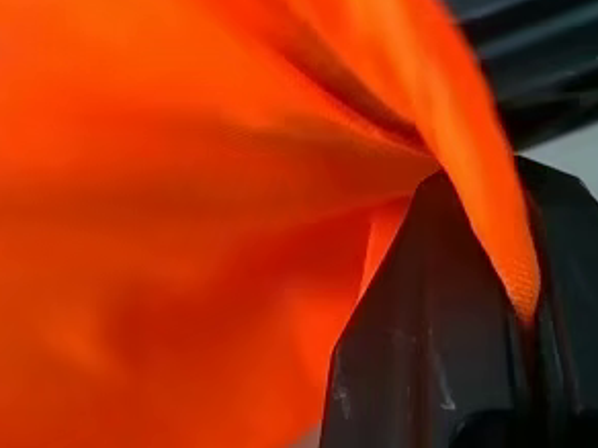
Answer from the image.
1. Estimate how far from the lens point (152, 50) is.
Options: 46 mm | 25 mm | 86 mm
86 mm
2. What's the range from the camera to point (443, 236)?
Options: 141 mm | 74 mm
74 mm
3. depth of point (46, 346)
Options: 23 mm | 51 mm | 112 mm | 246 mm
112 mm
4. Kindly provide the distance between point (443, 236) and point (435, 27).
19 mm
